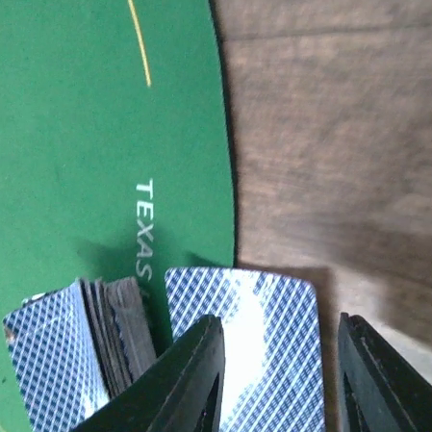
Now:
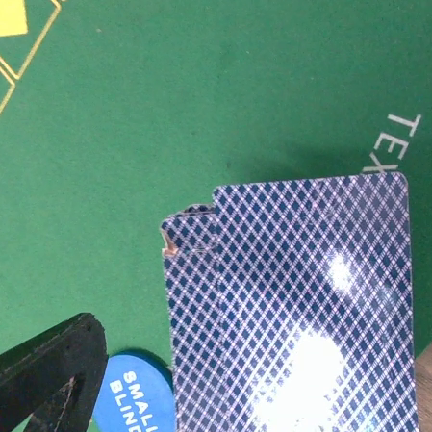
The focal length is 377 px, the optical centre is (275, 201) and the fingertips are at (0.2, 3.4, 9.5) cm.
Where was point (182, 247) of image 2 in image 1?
[19, 334]
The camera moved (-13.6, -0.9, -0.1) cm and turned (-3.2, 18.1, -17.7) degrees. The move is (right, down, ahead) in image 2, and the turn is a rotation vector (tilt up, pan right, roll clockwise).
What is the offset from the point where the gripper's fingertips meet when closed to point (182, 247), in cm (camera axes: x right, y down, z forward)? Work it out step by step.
In image 1: (19, 334)
Lens distortion: small
Without the rotation = (19, 334) rotated by (3.2, -18.1, 17.7) degrees = (-246, 220)
Parallax in x = -246 - 182 = -428 px
Pixels from centre = -246 - 275 = -521 px
Depth = (focal length · move right - pixels from centre · move ahead) / parallax = (377 · (-13.6) - (-521) · (-0.1)) / (-428) = (-5127.2 - 52.1) / (-428) = -5179.3 / (-428) = 12.1 cm
Right of the camera = (x - centre x) · depth / focal length = (182 - 275) · 12.1 / 377 = -3.0 cm
Down from the camera = (y - centre y) · depth / focal length = (247 - 201) · 12.1 / 377 = 1.5 cm
From the fingertips = (right, down, depth) - fingertips = (-3.0, 1.5, 12.1) - (0.2, 3.4, 9.5) = (-3.2, -1.9, 2.6) cm
Would the fingertips close on that exact spot? no
